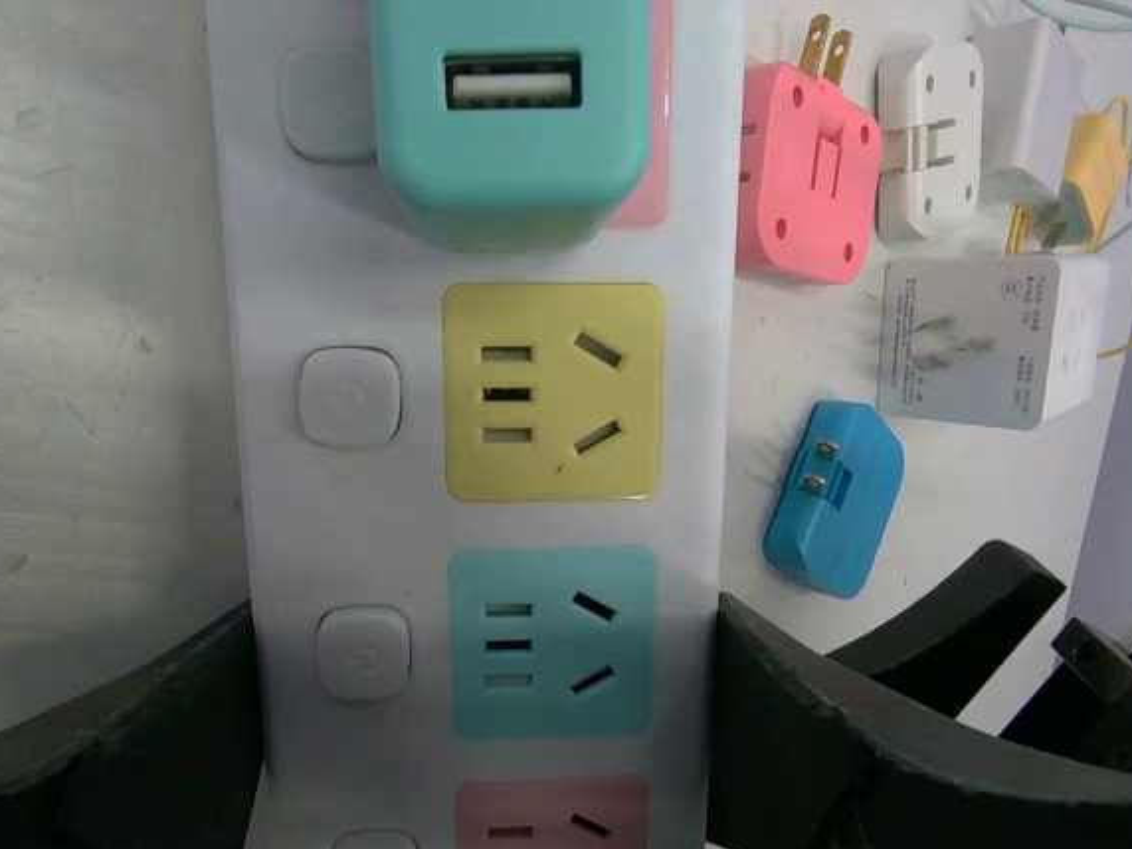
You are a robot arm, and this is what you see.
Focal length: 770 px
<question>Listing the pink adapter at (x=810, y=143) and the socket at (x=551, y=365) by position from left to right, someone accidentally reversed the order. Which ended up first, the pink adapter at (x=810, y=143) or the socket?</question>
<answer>the pink adapter</answer>
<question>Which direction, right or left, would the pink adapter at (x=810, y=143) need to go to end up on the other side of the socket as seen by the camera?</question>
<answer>left</answer>
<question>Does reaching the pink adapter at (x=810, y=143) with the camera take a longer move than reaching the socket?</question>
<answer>yes</answer>
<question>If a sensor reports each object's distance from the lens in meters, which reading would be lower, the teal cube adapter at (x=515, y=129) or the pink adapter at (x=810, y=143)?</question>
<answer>the teal cube adapter</answer>
